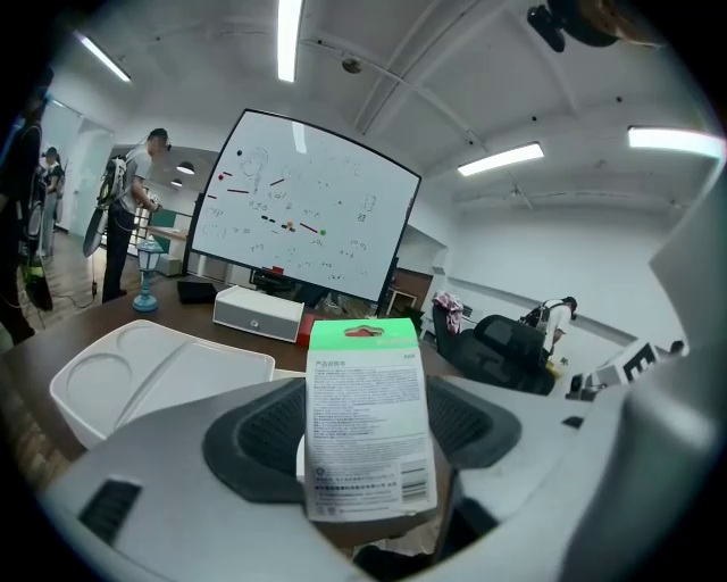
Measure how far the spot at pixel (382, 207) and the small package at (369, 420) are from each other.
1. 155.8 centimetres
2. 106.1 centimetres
2
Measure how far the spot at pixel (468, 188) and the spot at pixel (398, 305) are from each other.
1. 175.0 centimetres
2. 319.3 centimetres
2
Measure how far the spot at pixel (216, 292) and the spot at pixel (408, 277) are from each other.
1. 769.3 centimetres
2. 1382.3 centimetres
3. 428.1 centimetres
3
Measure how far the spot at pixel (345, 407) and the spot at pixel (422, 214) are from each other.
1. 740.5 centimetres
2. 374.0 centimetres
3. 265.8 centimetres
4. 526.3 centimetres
2
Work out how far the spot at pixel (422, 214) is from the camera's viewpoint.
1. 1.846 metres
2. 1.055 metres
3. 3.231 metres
3
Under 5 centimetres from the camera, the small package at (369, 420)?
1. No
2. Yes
1
